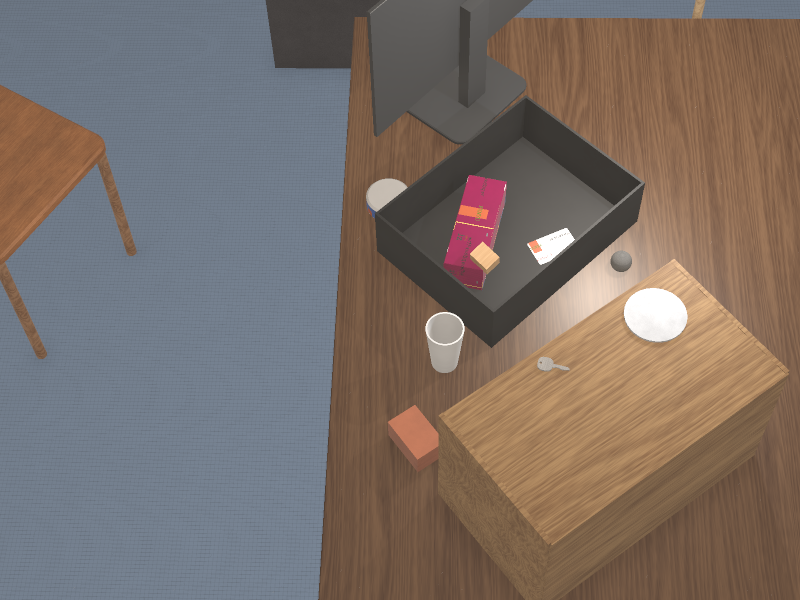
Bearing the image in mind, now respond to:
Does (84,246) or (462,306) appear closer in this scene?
(462,306)

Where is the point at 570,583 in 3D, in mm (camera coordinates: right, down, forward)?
(272, 453, 2218)

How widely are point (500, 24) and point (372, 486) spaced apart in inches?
38.67

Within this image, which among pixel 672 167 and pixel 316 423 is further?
pixel 316 423

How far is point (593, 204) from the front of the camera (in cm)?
266.8

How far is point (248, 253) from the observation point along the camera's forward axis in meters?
3.776

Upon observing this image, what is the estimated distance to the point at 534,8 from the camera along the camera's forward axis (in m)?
4.247

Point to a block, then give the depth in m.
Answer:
[484, 258], 2.491 m

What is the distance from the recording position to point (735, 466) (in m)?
2.350

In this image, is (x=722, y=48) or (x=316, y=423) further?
(x=316, y=423)

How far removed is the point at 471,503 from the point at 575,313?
48.8 cm

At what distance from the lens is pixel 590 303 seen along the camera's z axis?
2550mm

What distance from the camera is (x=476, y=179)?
2.624 meters

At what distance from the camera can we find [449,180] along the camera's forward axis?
8.688 ft

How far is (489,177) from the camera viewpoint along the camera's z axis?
8.889 ft

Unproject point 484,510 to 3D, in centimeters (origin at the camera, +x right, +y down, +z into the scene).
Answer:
(13.2, 33.0, 217.5)

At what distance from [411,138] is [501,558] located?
92.2 cm

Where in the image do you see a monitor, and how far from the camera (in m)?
(430, 54), 2.601 m

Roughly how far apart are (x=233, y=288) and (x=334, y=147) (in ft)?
1.784
